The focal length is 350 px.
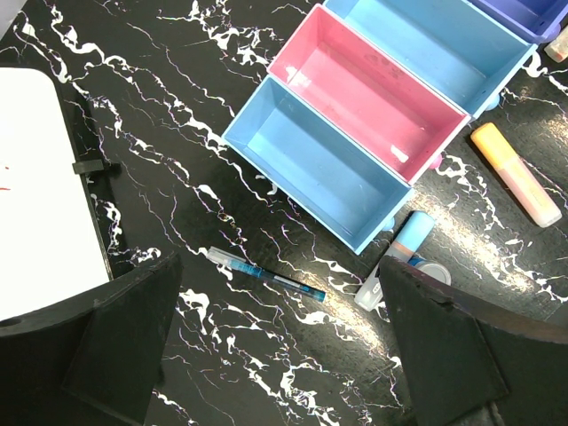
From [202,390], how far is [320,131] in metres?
0.331

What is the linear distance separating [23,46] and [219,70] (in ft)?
0.867

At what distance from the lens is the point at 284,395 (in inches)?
15.59

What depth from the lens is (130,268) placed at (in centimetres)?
42.1

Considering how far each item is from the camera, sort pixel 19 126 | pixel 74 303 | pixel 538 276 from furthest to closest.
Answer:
pixel 19 126, pixel 538 276, pixel 74 303

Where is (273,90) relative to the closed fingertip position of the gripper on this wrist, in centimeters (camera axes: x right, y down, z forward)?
(-0.9, -14.4, 19.1)

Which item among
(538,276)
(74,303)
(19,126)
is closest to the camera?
(74,303)

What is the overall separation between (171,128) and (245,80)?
0.339 feet

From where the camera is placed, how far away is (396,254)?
0.356m

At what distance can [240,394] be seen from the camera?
0.404m

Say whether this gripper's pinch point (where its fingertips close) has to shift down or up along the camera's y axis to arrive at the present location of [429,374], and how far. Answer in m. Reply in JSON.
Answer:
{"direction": "down", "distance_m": 0.027}

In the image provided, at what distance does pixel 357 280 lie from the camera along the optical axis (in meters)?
0.379

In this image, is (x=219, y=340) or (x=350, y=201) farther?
(x=219, y=340)

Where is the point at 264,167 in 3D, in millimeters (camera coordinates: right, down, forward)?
(-21, -51, 364)

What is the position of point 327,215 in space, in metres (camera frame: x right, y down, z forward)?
(0.046, -0.001, 0.378)

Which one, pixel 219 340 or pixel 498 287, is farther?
pixel 219 340

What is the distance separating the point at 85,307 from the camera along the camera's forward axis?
8.5 cm

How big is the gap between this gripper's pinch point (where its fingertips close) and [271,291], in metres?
0.255

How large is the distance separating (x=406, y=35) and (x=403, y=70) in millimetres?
94

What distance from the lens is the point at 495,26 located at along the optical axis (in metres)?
0.285

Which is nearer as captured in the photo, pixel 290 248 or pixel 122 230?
pixel 290 248

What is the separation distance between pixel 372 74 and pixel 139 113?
0.272 meters

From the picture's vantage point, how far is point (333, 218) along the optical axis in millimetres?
378

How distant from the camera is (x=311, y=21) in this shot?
315mm

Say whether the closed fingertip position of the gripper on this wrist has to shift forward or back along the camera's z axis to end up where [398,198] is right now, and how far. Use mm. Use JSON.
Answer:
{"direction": "forward", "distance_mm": 156}

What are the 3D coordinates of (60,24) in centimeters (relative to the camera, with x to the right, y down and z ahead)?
(-28.0, -23.9, 42.6)

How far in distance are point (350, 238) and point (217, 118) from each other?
0.203 m
